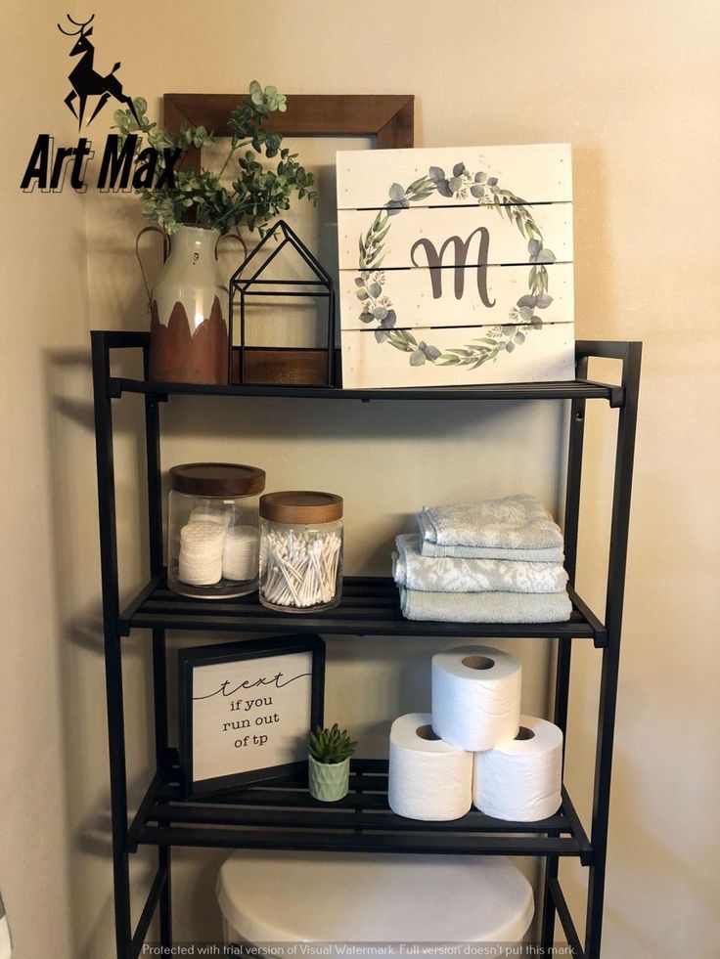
The toilet paper roll at x=427, y=772 is approximately 12 cm in width.
By real-world size, the winner out of the white toilet tank lid at x=373, y=896 and the folded towel at x=471, y=573 is the white toilet tank lid.
The span of the wooden jar lid at x=217, y=479 along its longest direction is 12 cm.
